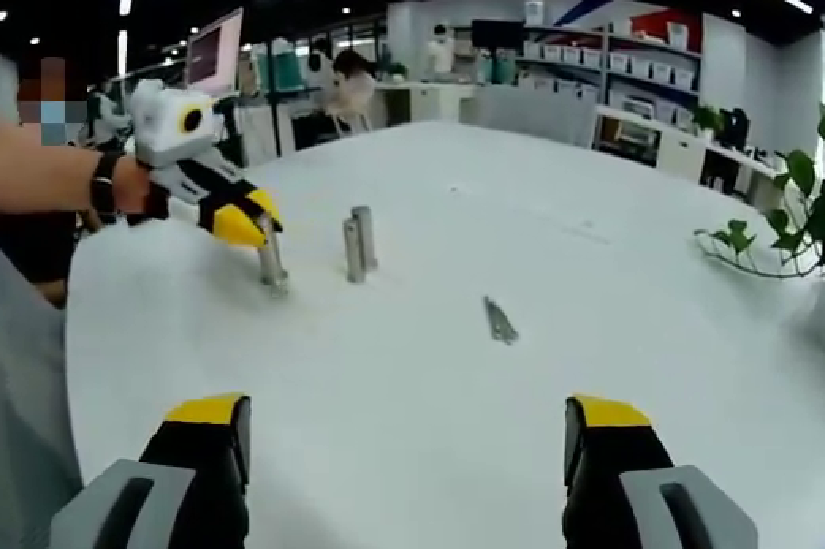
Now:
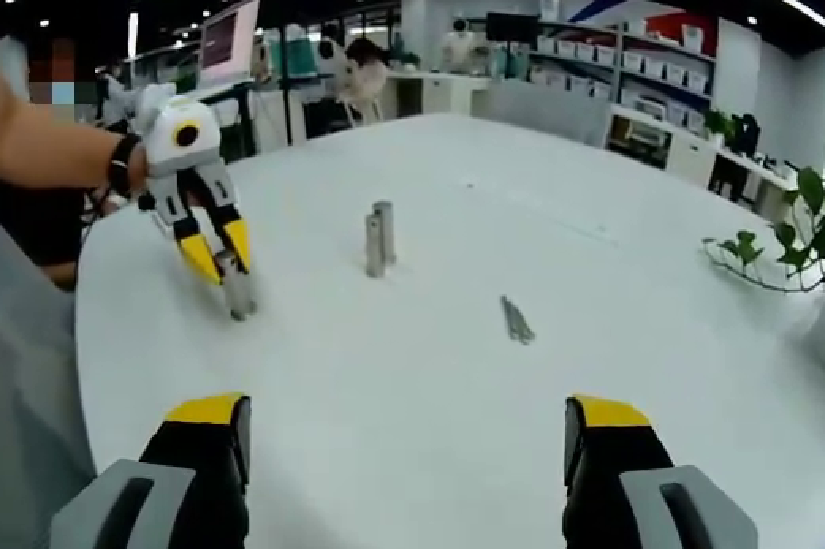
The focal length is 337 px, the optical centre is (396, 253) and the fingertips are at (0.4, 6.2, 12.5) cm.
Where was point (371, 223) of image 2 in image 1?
[348, 228]
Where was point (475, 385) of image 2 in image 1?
[460, 386]
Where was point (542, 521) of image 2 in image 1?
[540, 521]
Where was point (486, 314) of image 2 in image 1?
[471, 315]
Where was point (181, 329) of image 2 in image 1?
[171, 336]
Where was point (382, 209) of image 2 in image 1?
[360, 214]
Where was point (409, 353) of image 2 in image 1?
[391, 356]
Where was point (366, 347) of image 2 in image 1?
[348, 350]
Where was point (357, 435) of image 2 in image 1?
[341, 438]
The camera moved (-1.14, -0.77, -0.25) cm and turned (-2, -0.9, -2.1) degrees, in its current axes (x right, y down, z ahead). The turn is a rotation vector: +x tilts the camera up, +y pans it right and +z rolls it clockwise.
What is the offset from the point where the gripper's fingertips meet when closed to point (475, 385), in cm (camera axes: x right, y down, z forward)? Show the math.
Match in image 1: (460, 386)
Lens distortion: too large to triangulate
Depth ≈ 22.1 cm
Right of the camera ≈ 5.6 cm
Down from the camera ≈ 9.3 cm
Offset = (right, down, depth) - fingertips = (5.6, 9.3, 22.1) - (0.4, 6.2, 12.5) = (5.2, 3.1, 9.6) cm
Between the fingers? no
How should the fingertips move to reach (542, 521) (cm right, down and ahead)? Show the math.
Match in image 1: (540, 521)
Lens distortion: too large to triangulate
Depth ≈ 13.1 cm
Right of the camera ≈ 8.2 cm
Down from the camera ≈ 15.1 cm
Offset = (right, down, depth) - fingertips = (8.2, 15.1, 13.1) - (0.4, 6.2, 12.5) = (7.8, 8.9, 0.6) cm
Between the fingers? no
